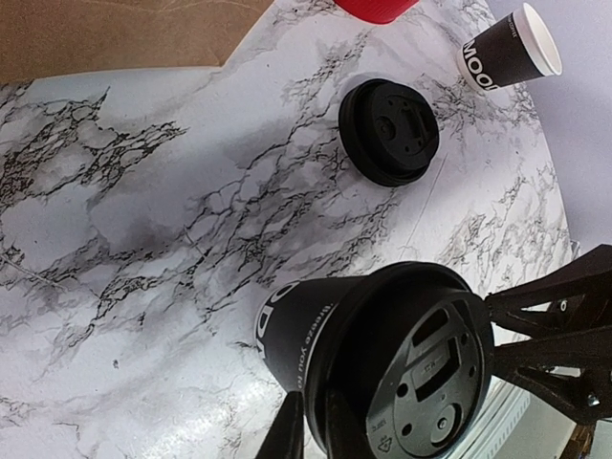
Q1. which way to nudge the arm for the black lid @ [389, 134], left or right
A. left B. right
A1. B.

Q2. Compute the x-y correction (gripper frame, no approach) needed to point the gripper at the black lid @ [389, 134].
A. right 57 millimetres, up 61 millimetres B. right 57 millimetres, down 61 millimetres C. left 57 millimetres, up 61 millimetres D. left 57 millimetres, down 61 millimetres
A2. A.

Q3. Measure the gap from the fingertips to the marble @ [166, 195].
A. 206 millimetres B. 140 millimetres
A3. B.

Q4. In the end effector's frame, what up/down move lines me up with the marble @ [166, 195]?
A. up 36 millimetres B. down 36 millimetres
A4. A.

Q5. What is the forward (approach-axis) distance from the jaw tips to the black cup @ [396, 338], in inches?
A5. 0.3 inches

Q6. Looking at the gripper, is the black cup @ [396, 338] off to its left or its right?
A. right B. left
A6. A.

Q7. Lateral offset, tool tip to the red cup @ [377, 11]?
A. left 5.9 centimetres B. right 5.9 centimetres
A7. B.

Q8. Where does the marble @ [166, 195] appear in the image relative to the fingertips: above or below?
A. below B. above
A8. B.

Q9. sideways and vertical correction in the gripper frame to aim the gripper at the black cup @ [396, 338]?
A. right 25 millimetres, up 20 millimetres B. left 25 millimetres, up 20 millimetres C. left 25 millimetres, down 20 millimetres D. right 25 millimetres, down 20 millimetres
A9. A.

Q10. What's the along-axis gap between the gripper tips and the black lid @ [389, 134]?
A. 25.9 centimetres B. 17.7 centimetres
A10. B.

